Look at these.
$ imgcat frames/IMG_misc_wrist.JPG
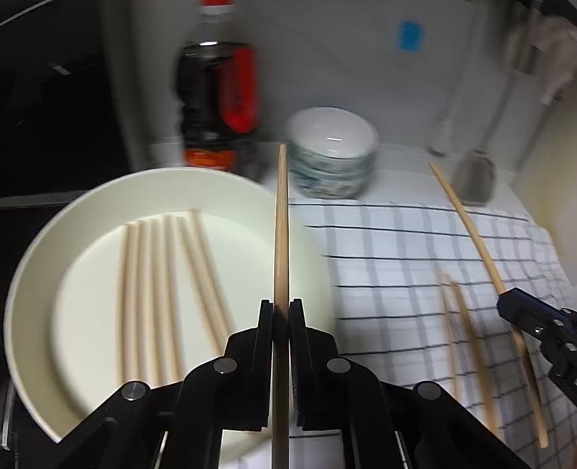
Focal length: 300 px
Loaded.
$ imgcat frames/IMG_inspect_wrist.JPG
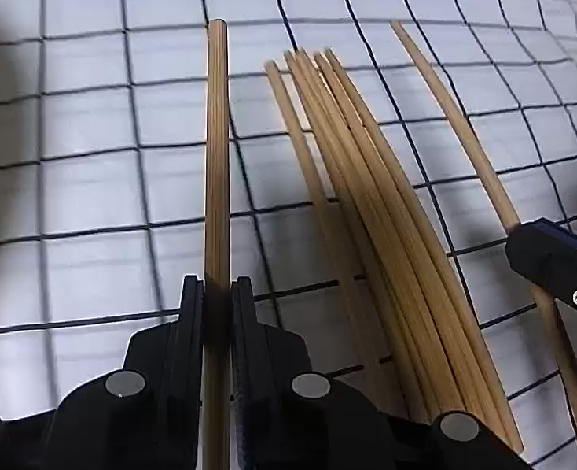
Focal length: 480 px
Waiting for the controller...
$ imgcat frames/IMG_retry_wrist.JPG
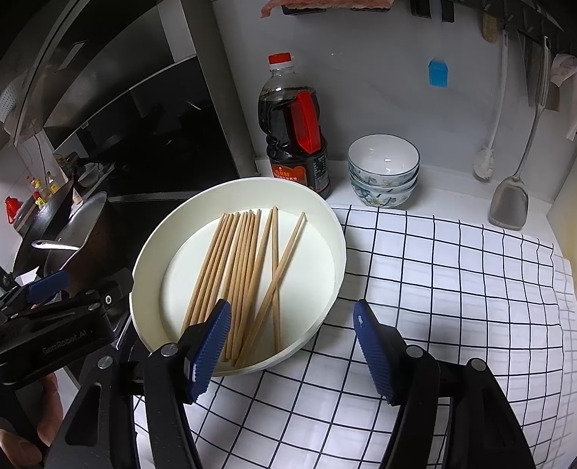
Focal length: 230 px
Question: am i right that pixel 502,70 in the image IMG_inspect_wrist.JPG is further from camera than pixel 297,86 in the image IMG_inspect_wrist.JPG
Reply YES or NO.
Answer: YES

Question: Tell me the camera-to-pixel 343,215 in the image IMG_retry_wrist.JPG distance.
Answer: roughly 369 millimeters

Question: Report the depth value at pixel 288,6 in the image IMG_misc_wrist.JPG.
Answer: roughly 289 millimeters

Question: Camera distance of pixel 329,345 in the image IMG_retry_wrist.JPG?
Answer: roughly 253 millimeters

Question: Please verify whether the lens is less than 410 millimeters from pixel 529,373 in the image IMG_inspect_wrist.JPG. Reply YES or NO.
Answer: YES

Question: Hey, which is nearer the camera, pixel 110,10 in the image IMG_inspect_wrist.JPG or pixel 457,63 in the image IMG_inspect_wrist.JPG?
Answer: pixel 110,10 in the image IMG_inspect_wrist.JPG

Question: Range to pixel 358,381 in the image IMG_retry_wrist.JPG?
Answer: roughly 217 millimeters

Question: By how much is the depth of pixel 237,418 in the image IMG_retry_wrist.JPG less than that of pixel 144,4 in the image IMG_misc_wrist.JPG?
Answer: 54 millimeters

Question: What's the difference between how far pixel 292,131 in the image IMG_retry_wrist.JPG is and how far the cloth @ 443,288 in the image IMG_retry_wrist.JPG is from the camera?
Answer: roughly 59 millimeters

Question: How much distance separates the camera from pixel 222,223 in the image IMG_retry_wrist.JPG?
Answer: roughly 386 millimeters

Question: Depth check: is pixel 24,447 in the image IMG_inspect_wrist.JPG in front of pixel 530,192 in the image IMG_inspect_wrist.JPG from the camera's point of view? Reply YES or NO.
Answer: YES

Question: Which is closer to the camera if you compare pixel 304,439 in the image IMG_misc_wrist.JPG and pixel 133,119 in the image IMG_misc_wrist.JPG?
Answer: pixel 304,439 in the image IMG_misc_wrist.JPG

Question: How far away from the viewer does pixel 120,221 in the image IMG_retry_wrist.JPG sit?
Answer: roughly 335 millimeters

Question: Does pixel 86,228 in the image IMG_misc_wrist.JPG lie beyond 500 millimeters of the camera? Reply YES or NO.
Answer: NO

